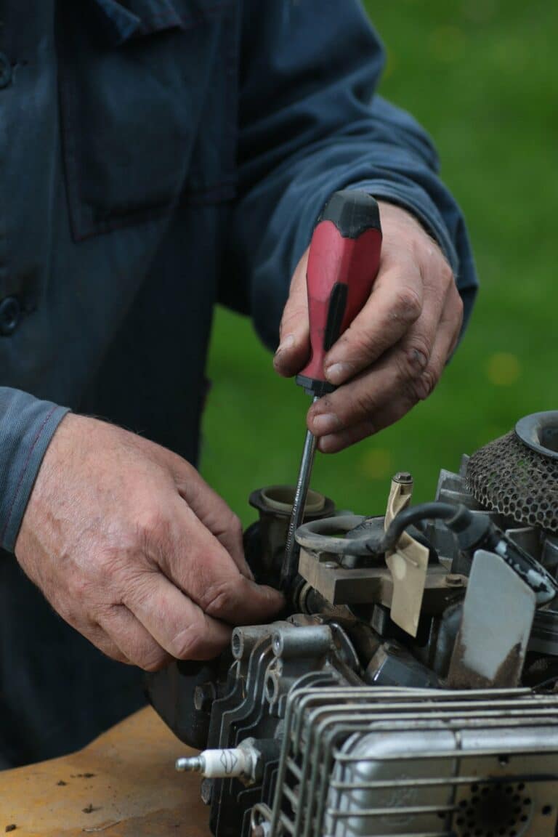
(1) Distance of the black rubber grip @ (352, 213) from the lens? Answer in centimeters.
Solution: 93.6
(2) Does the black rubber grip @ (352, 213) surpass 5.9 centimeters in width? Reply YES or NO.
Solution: NO
